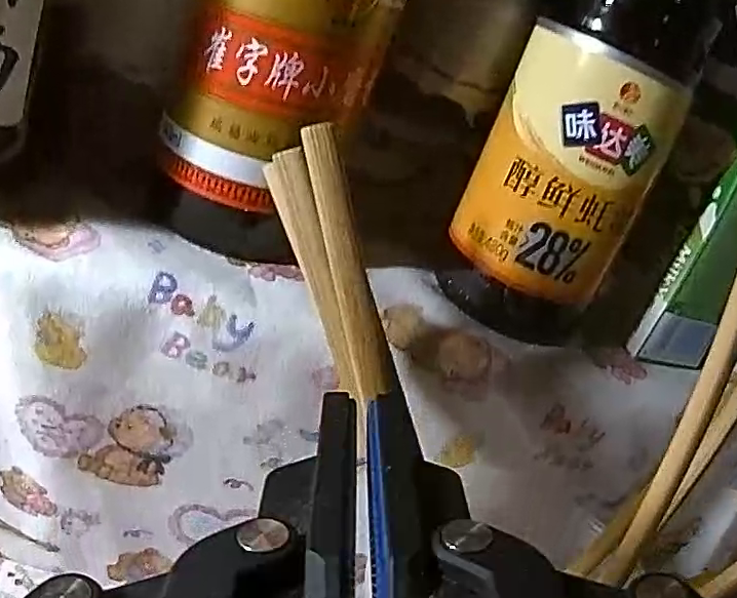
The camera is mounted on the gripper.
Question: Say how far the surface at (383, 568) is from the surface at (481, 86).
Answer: approximately 17.6 cm

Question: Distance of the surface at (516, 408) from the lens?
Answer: approximately 20.6 cm

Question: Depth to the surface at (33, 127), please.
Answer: approximately 18.2 cm

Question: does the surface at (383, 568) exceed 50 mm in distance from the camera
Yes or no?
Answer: yes

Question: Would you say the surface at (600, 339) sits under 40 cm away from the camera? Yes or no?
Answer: yes

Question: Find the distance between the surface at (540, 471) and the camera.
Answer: approximately 22.2 cm

